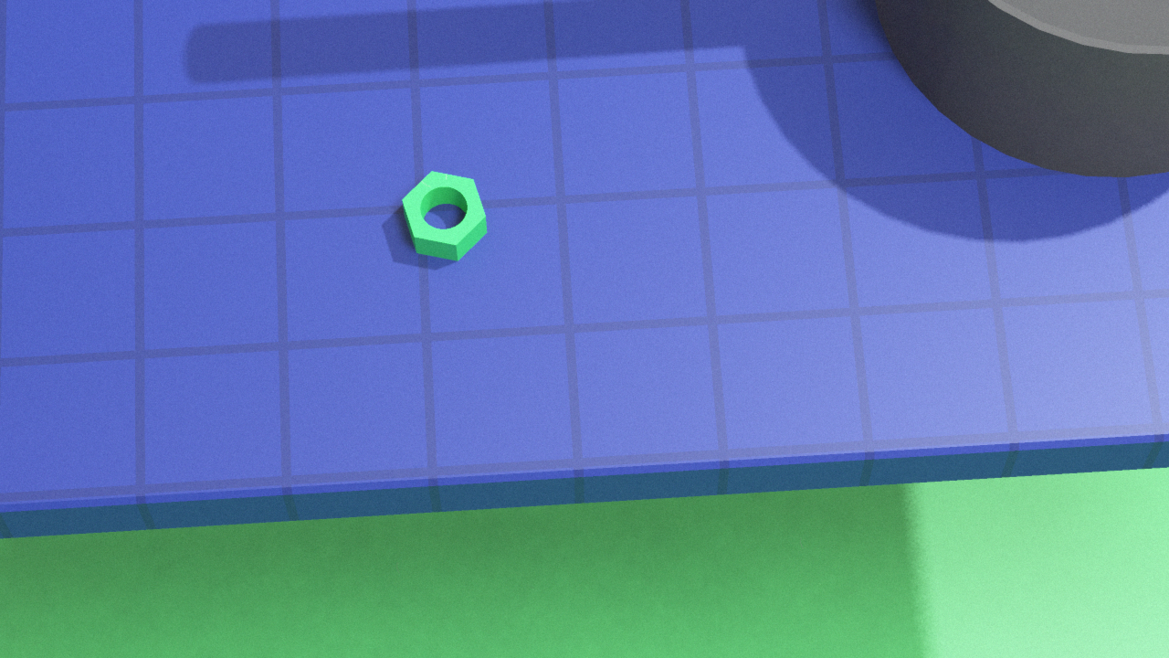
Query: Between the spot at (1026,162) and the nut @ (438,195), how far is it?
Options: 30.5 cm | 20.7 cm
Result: 20.7 cm
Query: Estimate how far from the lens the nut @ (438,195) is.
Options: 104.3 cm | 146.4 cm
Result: 104.3 cm
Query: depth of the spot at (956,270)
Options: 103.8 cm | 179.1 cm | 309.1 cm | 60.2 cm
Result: 103.8 cm
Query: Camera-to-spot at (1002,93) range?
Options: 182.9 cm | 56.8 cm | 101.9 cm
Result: 101.9 cm
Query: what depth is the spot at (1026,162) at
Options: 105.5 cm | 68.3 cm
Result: 105.5 cm
